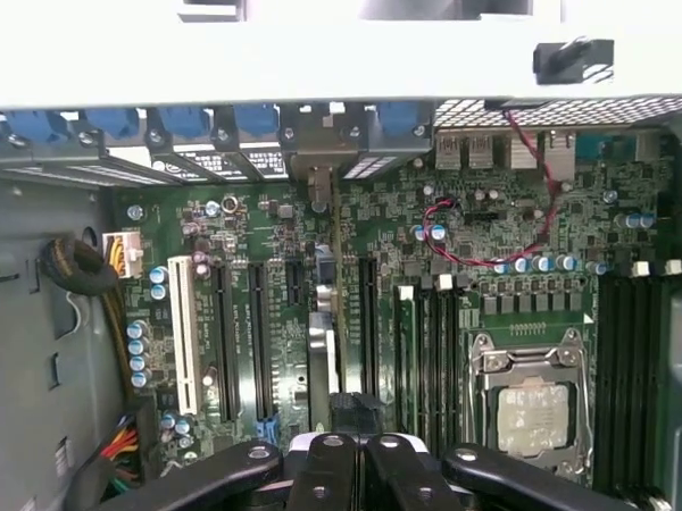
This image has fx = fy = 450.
Question: Does the camera see the spot at pixel <169, 150> at a greater distance than the spot at pixel <435, 151>? Reply YES or NO.
Answer: NO

Question: So which is further, the spot at pixel <487, 457> or the spot at pixel <154, 363>?
Answer: the spot at pixel <154, 363>

Question: What's the camera's distance to the spot at pixel <114, 396>?
Answer: 23.9 centimeters

